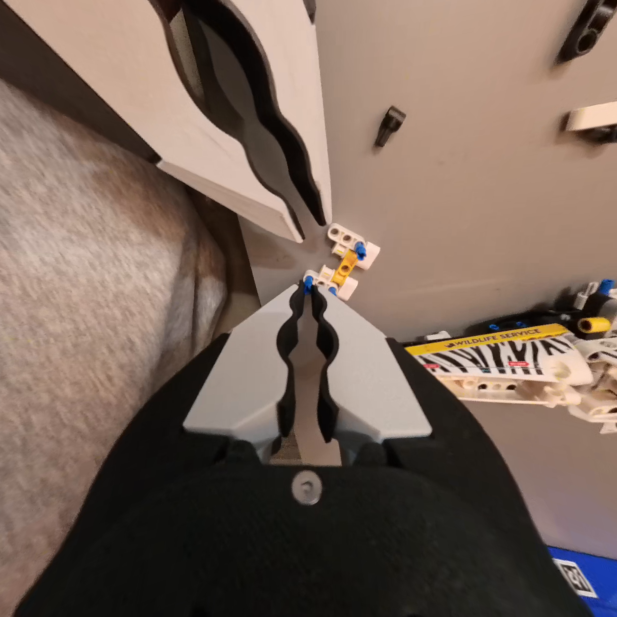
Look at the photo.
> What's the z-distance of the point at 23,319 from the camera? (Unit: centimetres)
Around 10.9 centimetres.
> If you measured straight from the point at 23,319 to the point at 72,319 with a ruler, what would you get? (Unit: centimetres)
Around 1.5 centimetres.
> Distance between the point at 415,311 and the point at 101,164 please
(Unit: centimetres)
Around 19.3 centimetres.
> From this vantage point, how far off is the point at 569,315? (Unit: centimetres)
Around 14.8 centimetres.
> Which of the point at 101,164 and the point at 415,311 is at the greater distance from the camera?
The point at 415,311.
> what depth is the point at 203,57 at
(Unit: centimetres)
Around 11.5 centimetres.
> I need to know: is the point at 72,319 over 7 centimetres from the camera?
Yes.
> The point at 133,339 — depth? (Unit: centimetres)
Around 12.9 centimetres.
